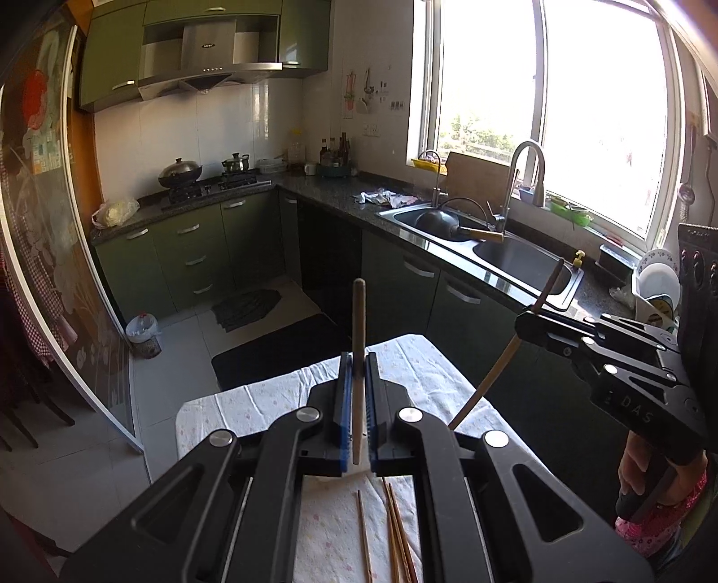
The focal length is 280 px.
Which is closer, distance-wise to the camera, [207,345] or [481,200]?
[481,200]

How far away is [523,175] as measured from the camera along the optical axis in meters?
1.056

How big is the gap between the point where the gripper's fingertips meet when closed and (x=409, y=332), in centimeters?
99.4

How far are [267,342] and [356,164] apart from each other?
4.410 feet

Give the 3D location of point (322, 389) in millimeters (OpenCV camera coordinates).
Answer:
(-12, 34, 95)

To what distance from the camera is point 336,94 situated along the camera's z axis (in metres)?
1.646

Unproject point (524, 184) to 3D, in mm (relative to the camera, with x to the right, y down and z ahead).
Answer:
(797, -523, 1063)

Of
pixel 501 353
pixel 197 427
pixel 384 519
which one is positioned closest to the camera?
pixel 384 519

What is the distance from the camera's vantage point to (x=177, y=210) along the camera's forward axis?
1.317m

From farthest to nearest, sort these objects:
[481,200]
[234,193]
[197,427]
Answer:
[234,193]
[481,200]
[197,427]

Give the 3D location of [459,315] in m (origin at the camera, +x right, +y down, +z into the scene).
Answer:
(0.329, 0.067, 0.840)

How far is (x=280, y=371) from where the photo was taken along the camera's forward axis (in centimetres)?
140.3

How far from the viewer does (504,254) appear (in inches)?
40.46

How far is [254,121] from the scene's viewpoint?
178.8 cm

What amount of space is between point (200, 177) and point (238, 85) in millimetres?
796

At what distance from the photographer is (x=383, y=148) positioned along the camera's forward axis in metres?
1.586

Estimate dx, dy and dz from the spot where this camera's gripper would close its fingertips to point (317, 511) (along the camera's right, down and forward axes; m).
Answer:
(-0.058, 0.294, 0.188)

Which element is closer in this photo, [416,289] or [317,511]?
[317,511]

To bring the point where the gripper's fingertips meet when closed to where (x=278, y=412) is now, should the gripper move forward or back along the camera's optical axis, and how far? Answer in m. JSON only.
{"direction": "forward", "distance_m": 0.338}

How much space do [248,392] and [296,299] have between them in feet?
4.798

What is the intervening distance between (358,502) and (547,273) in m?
1.018

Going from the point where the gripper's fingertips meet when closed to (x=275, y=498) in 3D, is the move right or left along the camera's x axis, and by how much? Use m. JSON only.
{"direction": "left", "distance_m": 0.017}

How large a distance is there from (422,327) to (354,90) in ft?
5.344

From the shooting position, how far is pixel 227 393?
1.610 feet

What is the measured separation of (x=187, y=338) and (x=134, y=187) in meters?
1.203

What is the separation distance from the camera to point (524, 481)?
48mm

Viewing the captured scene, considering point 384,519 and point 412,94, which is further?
point 412,94
